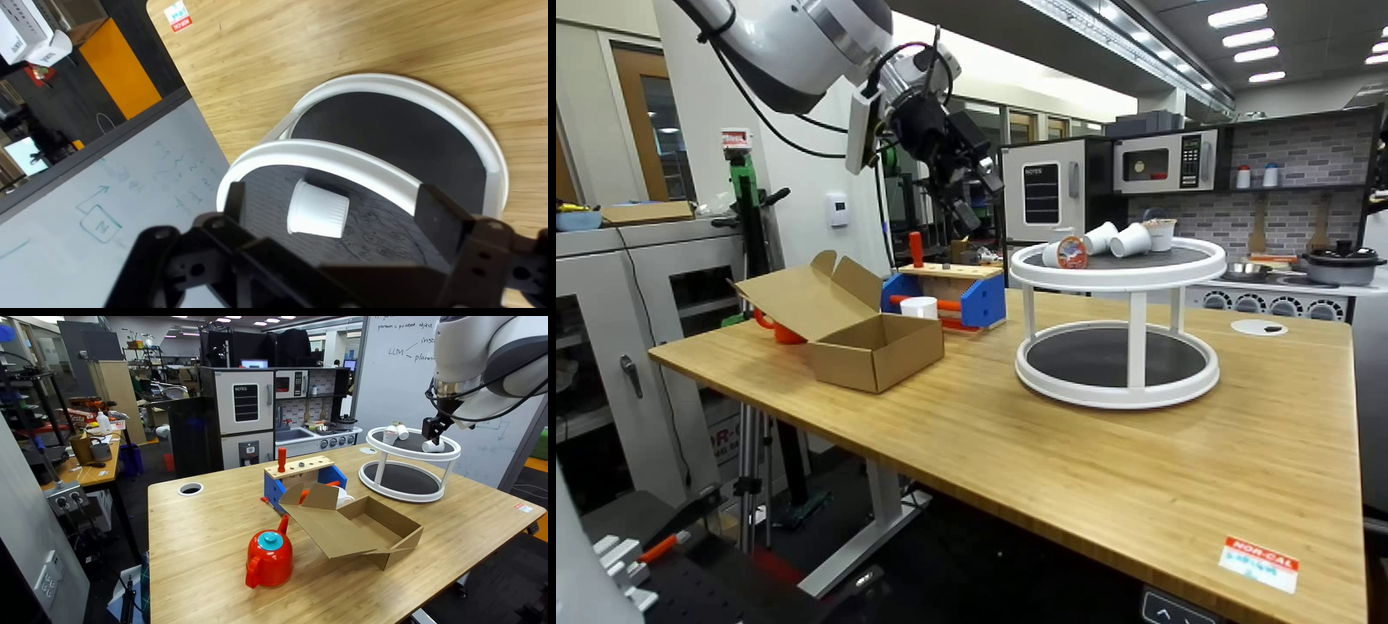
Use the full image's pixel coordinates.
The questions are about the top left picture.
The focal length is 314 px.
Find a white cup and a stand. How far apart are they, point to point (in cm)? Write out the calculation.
White cup: pixel (318, 209), depth: about 26.0 cm
Stand: pixel (342, 156), depth: about 25.8 cm
Offset across the image: about 4.8 cm
Depth offset = 26.0 - 25.8 = 0.2 cm
Total distance = sqrt(offset across the image^2 + depth offset^2) = sqrt(4.8^2 + 0.2^2) = 4.8 cm
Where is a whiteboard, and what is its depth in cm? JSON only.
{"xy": [128, 205], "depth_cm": 95.4}
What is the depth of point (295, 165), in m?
0.287
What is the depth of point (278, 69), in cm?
45.9
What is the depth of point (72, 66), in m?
2.502
